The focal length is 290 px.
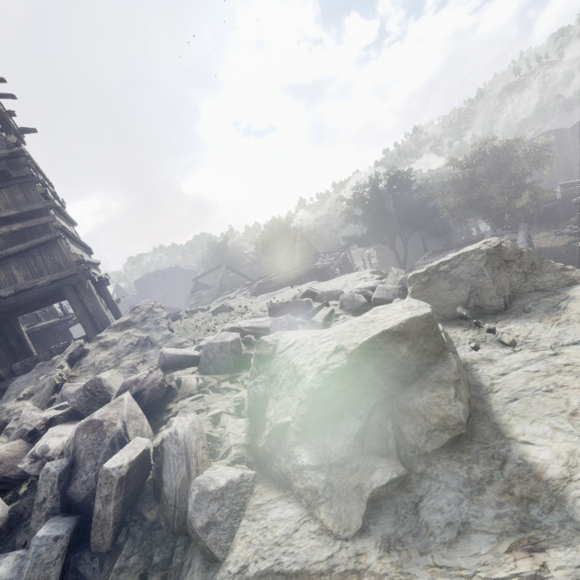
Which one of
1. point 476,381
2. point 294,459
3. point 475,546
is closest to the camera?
point 475,546

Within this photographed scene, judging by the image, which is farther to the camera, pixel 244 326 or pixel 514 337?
pixel 244 326

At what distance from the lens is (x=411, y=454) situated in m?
1.55

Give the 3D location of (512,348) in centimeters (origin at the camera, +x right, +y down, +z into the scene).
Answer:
(171, 45, 223)

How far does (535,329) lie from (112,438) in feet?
10.5

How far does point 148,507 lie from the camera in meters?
1.80

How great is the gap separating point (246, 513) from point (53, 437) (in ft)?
5.48

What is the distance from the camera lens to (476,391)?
1886mm

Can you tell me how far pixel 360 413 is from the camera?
1784mm

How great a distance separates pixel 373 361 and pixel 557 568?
1.03 m

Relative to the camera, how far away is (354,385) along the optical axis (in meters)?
1.79

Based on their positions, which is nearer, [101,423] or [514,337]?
[101,423]

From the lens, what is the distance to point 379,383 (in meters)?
1.81

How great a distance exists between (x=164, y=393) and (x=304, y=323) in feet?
6.59

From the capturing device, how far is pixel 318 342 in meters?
2.12

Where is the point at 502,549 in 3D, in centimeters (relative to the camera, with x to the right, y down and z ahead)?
(76, 93, 103)

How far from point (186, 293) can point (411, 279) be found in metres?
70.3

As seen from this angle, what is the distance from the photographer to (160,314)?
600 cm

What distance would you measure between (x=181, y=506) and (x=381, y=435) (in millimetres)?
1225

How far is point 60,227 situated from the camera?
25.8 ft

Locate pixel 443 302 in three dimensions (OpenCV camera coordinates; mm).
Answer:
(1619, 129, 3057)

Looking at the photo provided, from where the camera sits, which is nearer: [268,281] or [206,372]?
[206,372]

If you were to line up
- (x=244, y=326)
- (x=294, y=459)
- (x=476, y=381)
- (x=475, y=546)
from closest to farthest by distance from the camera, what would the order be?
(x=475, y=546) < (x=294, y=459) < (x=476, y=381) < (x=244, y=326)
